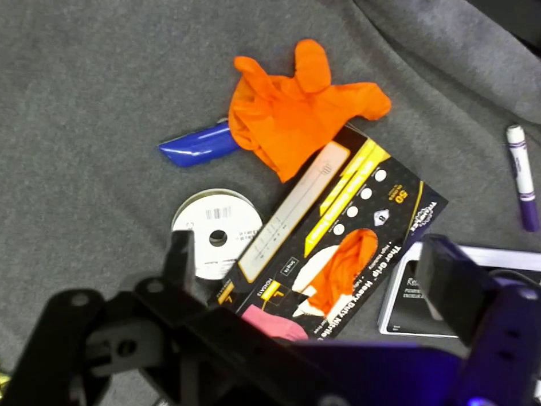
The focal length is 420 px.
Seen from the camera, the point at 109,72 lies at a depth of 392 millimetres.
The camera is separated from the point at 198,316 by 95 millimetres.
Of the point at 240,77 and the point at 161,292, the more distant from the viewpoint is the point at 240,77.
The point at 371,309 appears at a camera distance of 548 millimetres.
